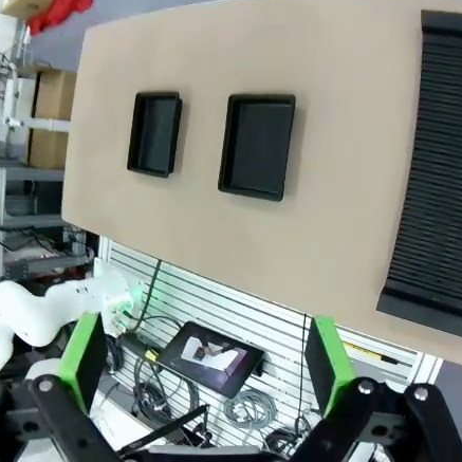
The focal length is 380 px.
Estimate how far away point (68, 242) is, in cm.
241.7
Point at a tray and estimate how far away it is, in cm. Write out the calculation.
Pixel: (258, 129)
Opposite edges: (224, 140), (288, 148)
Span in the image = √((288 - 224)² + (148 - 140)²) = 64 px
Actual span ≈ 12.5 cm
Distance from the camera = focal length · actual span / span in the image = 380 · 12.5 / 64 = 74.2 cm
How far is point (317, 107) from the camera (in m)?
0.627
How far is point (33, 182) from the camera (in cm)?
261.8
